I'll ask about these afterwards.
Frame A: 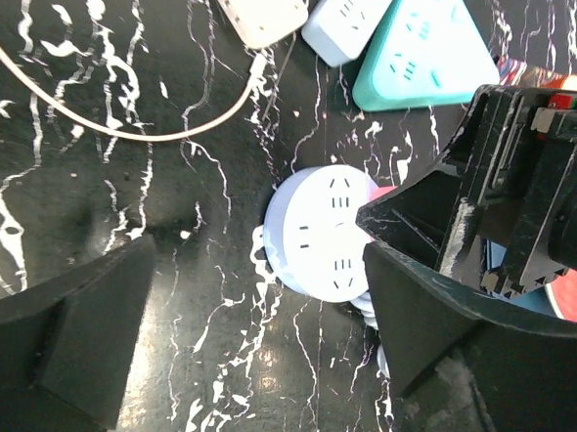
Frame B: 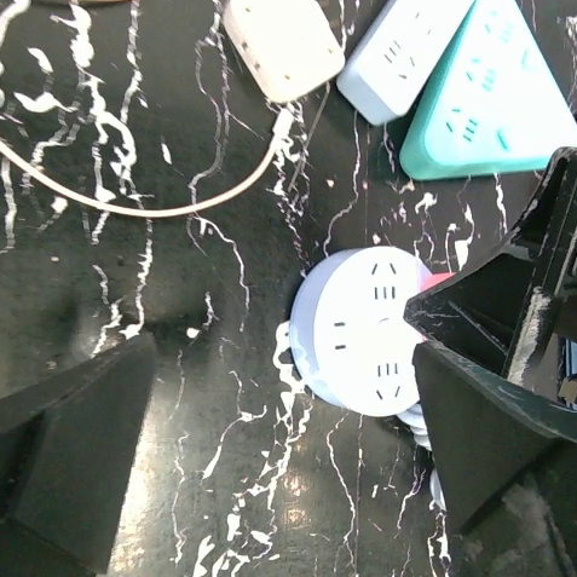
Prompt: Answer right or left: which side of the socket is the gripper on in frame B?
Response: left

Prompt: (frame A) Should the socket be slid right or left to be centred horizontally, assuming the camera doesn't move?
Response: left

